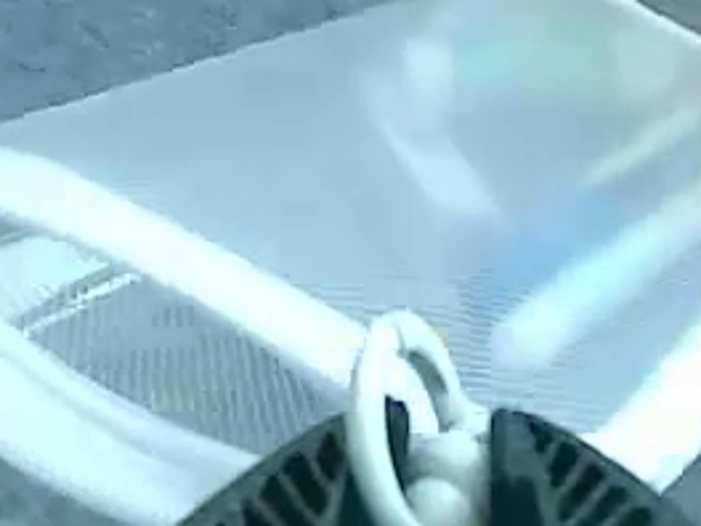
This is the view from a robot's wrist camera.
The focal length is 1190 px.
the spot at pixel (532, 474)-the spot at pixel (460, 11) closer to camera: the spot at pixel (532, 474)
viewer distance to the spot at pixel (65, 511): 24.7 centimetres
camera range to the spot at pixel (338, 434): 12.4 centimetres
